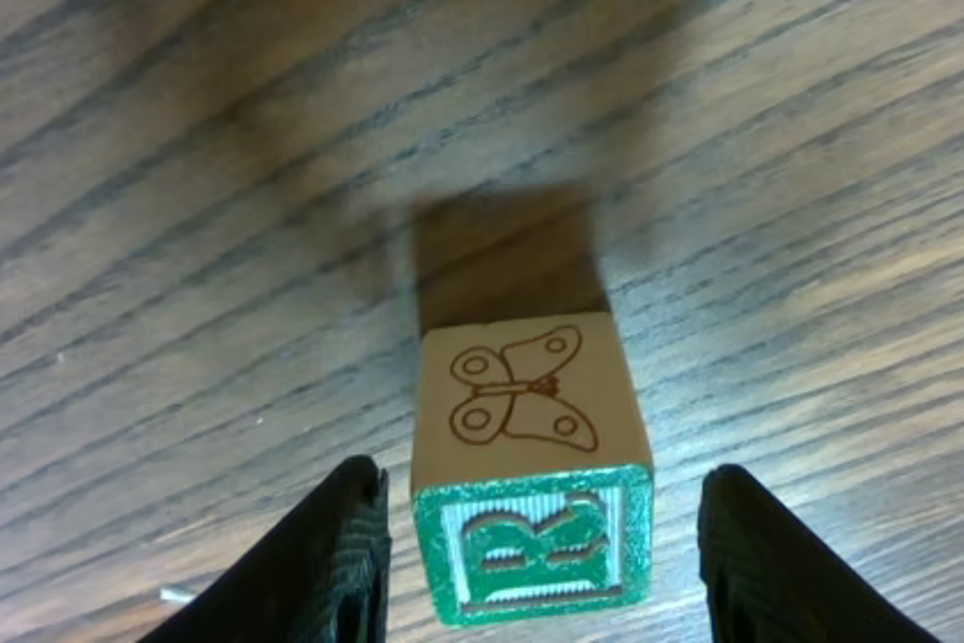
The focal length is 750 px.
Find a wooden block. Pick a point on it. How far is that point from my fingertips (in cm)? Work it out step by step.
Where the fingertips would meet: at (561, 499), depth ≈ 9.5 cm
Wooden block: at (531, 460), depth ≈ 9.1 cm
Forward = object depth - fingertip depth = 9.1 - 9.5 = -0.4 cm
Right of the fingertips ≈ -0.4 cm
Down from the fingertips ≈ -0.6 cm
Distance = sqrt(forward^2 + right^2 + down^2) = sqrt((-0.4)^2 + (-0.4)^2 + (-0.6)^2) = 0.8 cm
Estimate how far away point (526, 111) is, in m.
0.098
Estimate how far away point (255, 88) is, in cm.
9.2
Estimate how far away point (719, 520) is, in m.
0.086
